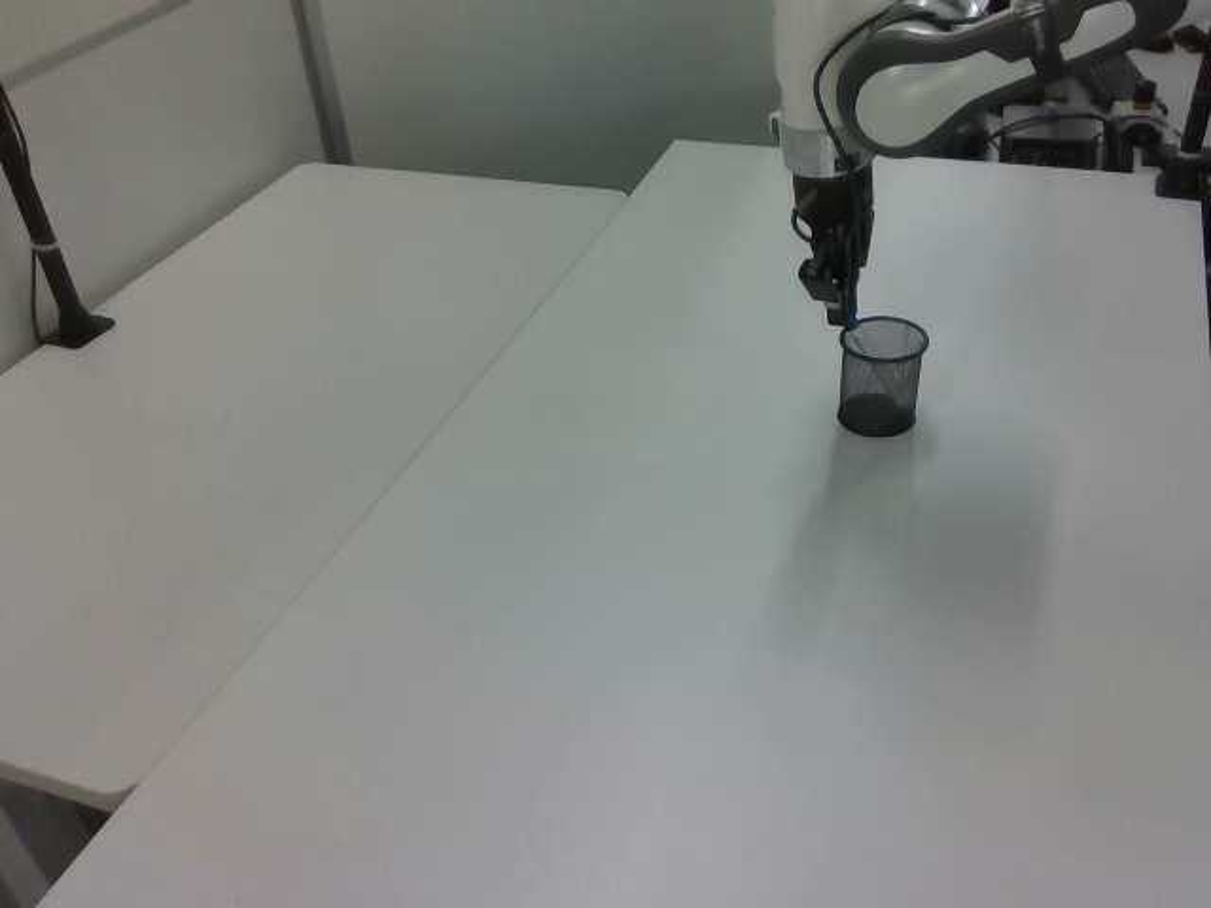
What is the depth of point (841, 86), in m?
0.933
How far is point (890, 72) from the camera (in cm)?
89.4
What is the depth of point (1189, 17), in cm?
83.9
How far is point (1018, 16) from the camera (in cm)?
85.5
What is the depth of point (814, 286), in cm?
113.0
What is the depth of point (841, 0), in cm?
96.3
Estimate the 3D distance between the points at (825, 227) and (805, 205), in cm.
2.9
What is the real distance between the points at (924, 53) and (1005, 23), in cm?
6.1
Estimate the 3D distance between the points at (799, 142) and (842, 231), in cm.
11.5
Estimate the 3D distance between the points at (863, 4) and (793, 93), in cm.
9.4
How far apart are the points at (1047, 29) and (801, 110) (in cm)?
23.6
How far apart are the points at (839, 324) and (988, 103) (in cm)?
33.0
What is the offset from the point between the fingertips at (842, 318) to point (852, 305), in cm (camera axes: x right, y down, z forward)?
0.9, -1.3, -0.6
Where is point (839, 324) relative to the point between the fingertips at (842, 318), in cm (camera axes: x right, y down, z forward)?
-0.8, 0.8, -1.9
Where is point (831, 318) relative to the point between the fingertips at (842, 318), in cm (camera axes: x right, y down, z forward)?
-1.6, 0.2, -1.9
